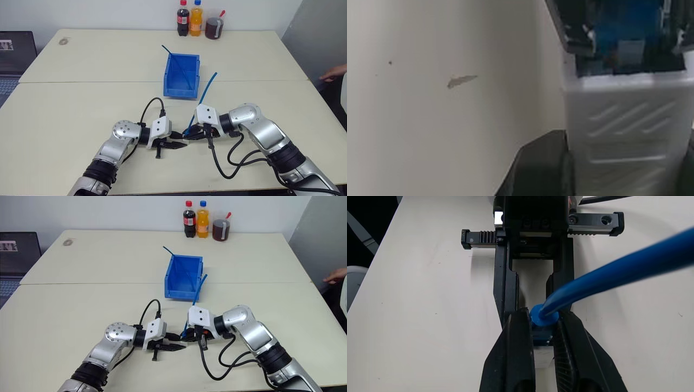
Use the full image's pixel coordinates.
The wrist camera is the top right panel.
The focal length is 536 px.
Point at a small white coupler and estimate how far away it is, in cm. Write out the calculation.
Pixel: (632, 129)
Edges: (566, 128), (691, 124)
Apparent size = √((691 − 566)² + (128 − 124)²) = 125 px
Real size ≈ 1.9 cm
Depth = focal length × real size / apparent size = 536 × 1.9 / 125 = 8.1 cm
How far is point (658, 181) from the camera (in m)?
0.09
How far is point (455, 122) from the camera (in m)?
0.12
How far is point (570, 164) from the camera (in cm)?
8.5
